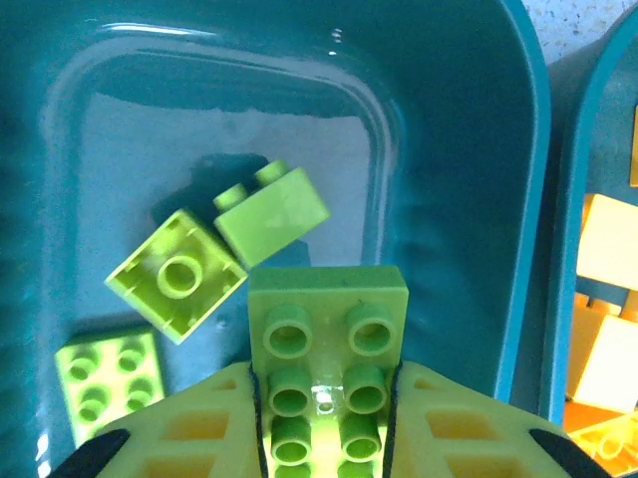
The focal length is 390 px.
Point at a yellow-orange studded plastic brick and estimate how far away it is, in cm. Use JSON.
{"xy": [603, 354], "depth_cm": 16.1}
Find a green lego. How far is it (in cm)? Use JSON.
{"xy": [182, 273], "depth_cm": 13.4}
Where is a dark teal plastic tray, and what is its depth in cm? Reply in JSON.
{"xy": [141, 107], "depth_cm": 13.9}
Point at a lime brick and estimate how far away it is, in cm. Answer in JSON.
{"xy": [110, 373], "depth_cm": 14.1}
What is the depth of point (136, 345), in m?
0.142
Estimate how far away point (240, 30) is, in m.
0.140
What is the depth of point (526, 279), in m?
0.111
